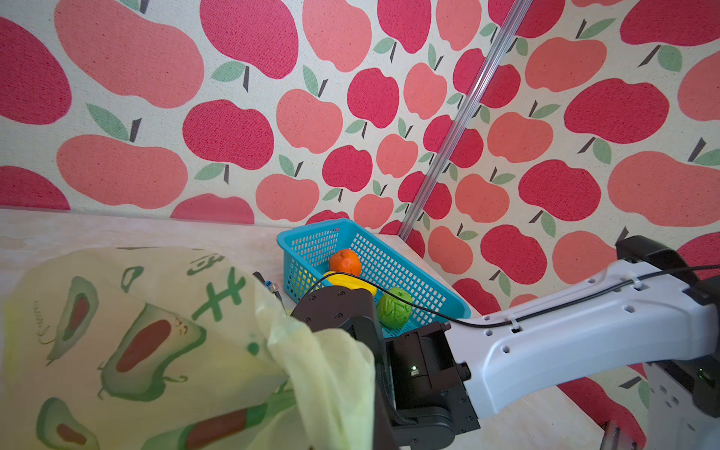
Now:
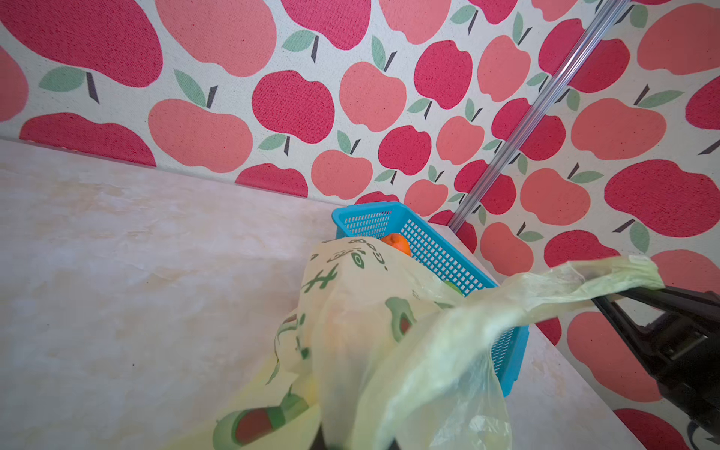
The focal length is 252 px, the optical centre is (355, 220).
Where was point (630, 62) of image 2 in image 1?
[521, 82]
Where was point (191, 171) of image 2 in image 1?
[115, 211]
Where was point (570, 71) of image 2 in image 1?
[479, 91]
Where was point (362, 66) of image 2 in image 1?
[296, 93]
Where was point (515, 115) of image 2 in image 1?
[441, 130]
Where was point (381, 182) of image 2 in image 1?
[328, 200]
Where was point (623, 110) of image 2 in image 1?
[522, 121]
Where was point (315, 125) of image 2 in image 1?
[254, 151]
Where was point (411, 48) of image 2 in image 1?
[341, 75]
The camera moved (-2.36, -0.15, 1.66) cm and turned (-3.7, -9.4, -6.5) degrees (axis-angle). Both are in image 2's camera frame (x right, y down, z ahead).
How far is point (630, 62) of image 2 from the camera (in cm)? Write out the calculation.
Match in image 1: (521, 82)
Lens distortion: small, but non-square pixels can throw off triangulation
Depth ~ 63.5 cm
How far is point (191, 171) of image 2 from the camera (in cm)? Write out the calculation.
Match in image 1: (115, 211)
Lens distortion: small
Without the rotation = (115, 211) rotated by (3.7, 9.4, 6.5) degrees = (185, 175)
Parallax in x = 185 - 191 = -6 px, too small to triangulate
Depth ~ 55.8 cm
